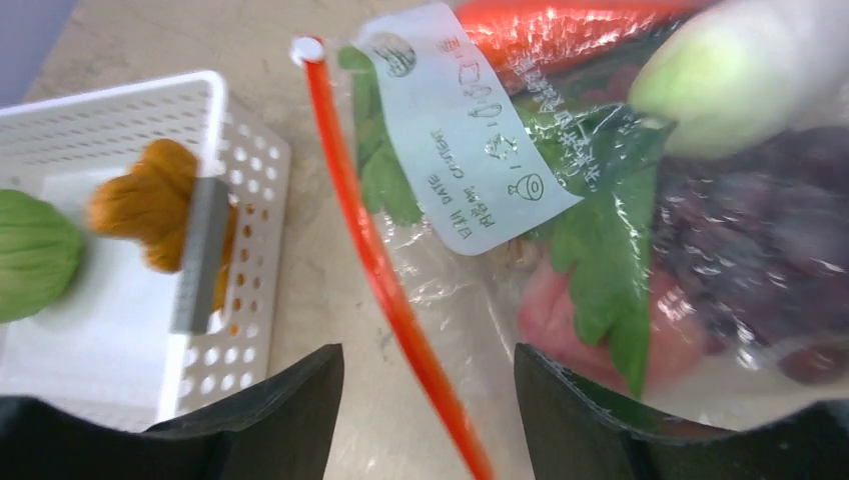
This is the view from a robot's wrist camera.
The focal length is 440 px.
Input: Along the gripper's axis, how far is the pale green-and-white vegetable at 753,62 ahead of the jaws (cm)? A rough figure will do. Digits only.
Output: 6
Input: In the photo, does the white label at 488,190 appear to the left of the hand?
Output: no
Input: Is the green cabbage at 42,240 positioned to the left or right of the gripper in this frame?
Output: left
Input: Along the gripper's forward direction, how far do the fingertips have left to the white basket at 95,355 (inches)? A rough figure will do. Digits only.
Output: 4
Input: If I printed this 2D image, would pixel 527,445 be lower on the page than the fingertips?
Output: yes
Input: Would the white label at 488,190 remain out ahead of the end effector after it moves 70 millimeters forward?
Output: no
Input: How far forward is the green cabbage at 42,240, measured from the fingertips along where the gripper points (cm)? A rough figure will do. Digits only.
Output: 15
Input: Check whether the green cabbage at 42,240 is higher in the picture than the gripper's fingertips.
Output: yes
